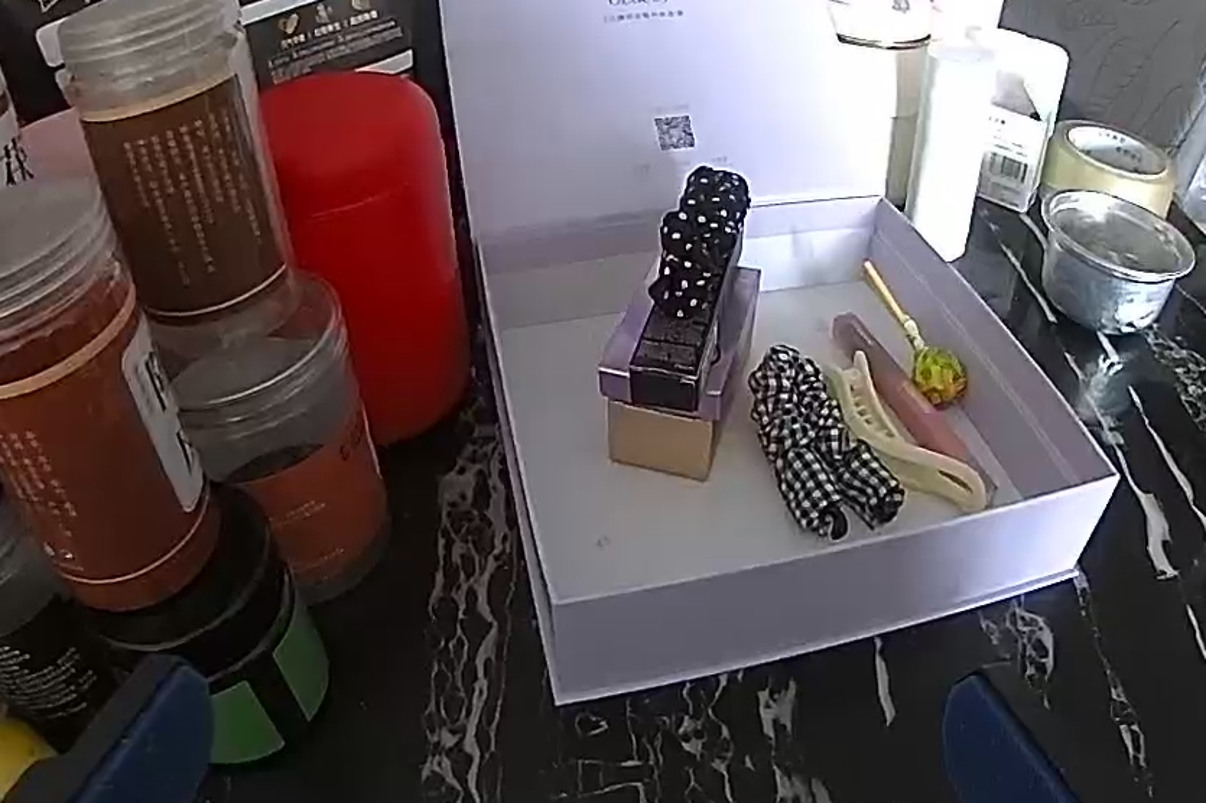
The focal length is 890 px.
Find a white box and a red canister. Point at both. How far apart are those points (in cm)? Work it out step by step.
White box: at (631, 5), depth ~ 45.7 cm
Red canister: at (358, 142), depth ~ 32.1 cm
Offset in the image plane ~ 16.8 cm
Depth offset = 45.7 - 32.1 = 13.6 cm
Total distance = sqrt(offset in the image plane**2 + depth offset**2) = sqrt(16.8**2 + 13.6**2) = 21.6 cm
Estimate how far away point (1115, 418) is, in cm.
39.3
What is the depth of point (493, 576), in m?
0.346
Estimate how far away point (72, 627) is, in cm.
25.6
